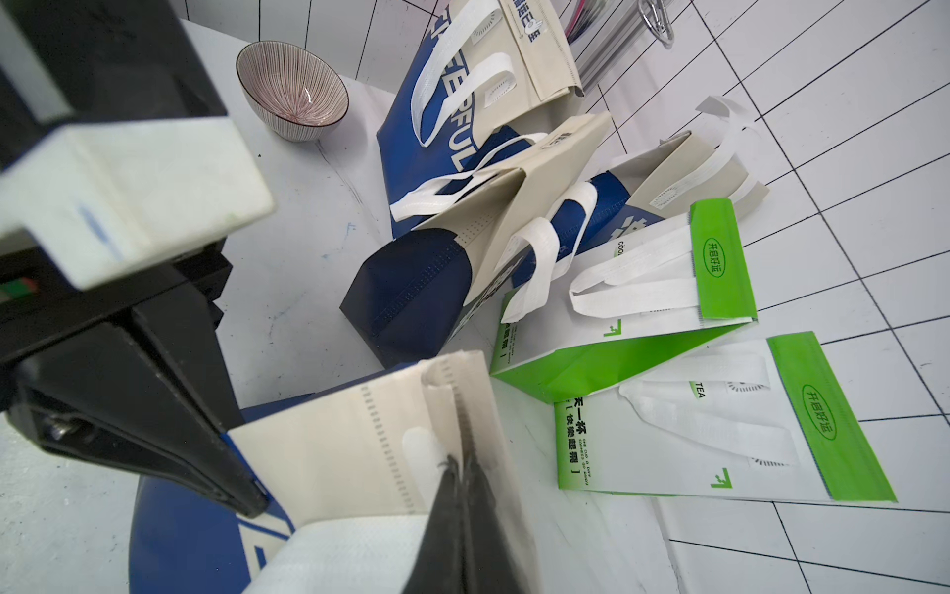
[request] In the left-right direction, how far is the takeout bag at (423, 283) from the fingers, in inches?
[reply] 1.3 inches left.
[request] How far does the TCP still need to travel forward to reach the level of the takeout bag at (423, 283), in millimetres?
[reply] Approx. 182 millimetres.
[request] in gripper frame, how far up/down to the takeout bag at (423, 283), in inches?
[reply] 0.9 inches down.
